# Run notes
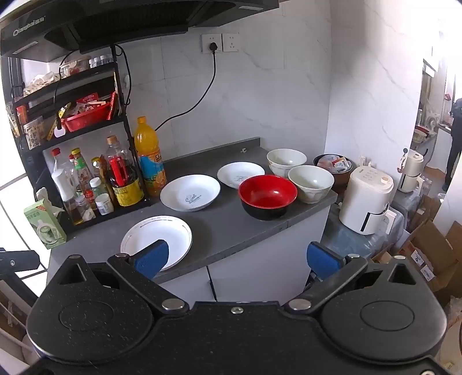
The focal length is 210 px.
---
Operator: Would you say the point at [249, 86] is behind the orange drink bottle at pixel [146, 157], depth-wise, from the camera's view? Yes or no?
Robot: Yes
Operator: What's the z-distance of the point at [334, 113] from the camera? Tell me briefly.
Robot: Close to 122.6 cm.
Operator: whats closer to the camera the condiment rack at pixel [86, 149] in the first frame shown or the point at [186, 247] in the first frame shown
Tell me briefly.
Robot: Going with the point at [186, 247] in the first frame shown.
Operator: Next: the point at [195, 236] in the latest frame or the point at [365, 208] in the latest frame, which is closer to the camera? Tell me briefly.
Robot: It looks like the point at [195, 236] in the latest frame is nearer.
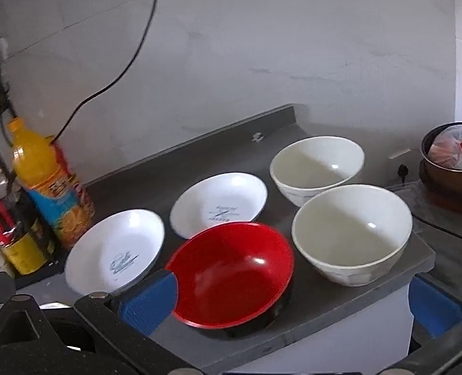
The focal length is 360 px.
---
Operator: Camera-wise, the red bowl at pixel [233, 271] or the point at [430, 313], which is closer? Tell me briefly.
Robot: The point at [430, 313] is closer.
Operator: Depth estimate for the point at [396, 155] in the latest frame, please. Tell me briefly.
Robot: Its depth is about 103.1 cm.
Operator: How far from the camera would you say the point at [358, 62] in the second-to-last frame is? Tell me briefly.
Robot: Somewhere near 91.5 cm.
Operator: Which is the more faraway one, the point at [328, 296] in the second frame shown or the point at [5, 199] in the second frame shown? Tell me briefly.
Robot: Probably the point at [5, 199] in the second frame shown.
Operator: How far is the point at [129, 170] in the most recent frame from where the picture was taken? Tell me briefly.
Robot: 81.9 cm or so.
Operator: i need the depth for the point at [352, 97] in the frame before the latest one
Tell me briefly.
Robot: About 106.0 cm from the camera.
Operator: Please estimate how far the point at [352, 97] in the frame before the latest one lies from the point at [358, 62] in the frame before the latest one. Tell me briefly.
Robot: It's about 22.5 cm.
